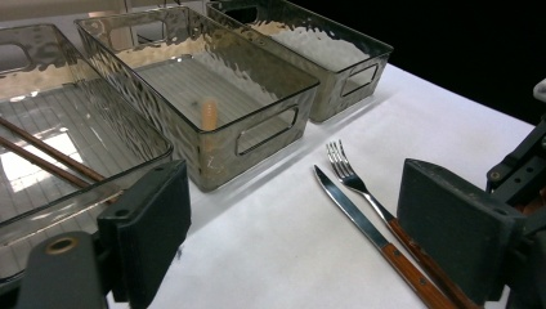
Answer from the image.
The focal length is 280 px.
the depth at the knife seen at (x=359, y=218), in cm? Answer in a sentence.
In this image, the depth of the knife seen at (x=359, y=218) is roughly 26.6 centimetres.

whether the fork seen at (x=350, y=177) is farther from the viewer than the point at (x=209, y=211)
yep

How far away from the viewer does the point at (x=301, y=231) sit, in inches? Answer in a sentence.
In camera coordinates, the point at (x=301, y=231) has a depth of 9.9 inches.

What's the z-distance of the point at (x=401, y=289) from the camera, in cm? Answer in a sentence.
Measured from the camera, the point at (x=401, y=289) is 22.4 centimetres away.

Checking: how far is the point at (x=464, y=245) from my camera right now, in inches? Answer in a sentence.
The point at (x=464, y=245) has a depth from the camera of 2.8 inches.

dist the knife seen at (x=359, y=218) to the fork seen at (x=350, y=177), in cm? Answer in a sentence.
The direct distance between the knife seen at (x=359, y=218) and the fork seen at (x=350, y=177) works out to 5.4 centimetres.

